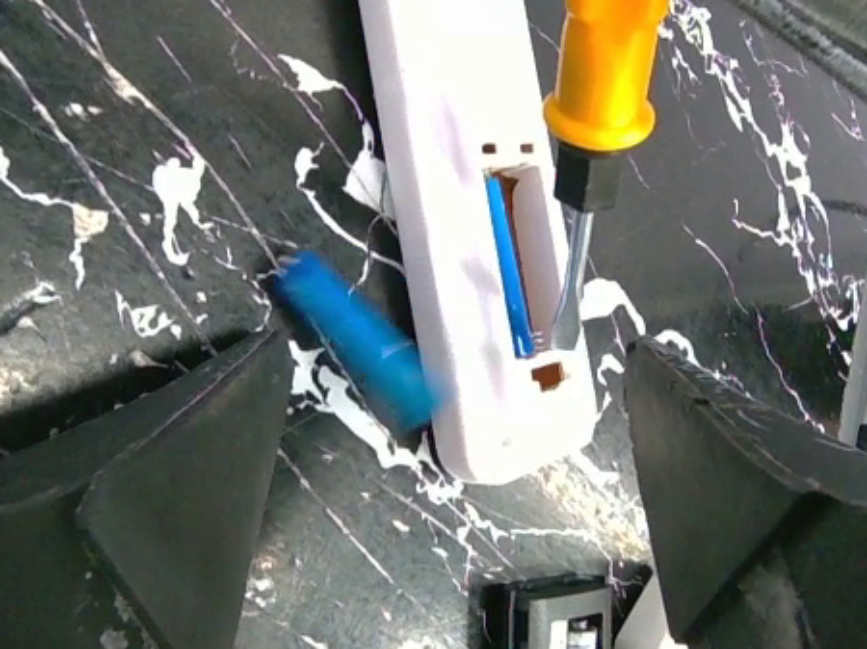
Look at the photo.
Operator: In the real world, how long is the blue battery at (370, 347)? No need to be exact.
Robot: Roughly 5 centimetres
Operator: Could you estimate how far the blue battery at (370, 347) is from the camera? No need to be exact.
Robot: Roughly 16 centimetres
